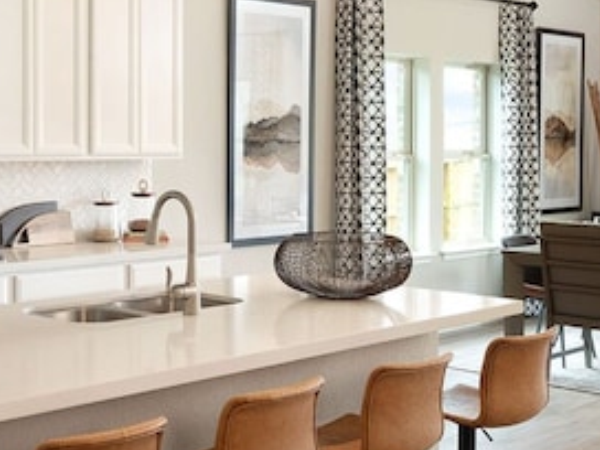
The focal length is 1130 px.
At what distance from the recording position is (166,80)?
6127 millimetres

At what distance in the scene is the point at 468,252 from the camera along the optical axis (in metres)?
9.14

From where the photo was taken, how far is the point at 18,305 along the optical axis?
368 cm

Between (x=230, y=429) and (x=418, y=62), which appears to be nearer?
(x=230, y=429)

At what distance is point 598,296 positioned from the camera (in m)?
6.90

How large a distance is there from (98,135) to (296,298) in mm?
2186

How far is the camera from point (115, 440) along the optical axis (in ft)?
7.97

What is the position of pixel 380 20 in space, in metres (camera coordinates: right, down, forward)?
(0.54, -1.40, 7.86)

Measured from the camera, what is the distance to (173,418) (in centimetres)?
327

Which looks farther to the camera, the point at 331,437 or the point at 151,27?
the point at 151,27

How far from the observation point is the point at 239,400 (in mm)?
2775

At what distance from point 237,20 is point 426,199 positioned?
8.06ft

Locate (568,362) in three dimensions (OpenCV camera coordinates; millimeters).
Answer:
(1789, 929, 7851)

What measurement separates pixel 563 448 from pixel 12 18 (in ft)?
11.2

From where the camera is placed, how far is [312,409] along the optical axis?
2983 mm

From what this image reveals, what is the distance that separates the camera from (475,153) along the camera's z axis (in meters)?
9.39

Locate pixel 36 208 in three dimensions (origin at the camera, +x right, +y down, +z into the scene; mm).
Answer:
(-1402, -88, 5906)

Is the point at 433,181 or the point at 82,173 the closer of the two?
the point at 82,173

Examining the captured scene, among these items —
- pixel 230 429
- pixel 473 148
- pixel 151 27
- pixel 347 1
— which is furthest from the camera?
pixel 473 148

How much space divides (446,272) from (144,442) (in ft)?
21.6

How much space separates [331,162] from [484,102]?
2214 millimetres

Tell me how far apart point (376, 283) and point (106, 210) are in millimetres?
2549

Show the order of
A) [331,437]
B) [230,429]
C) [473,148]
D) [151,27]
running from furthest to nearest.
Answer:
[473,148], [151,27], [331,437], [230,429]
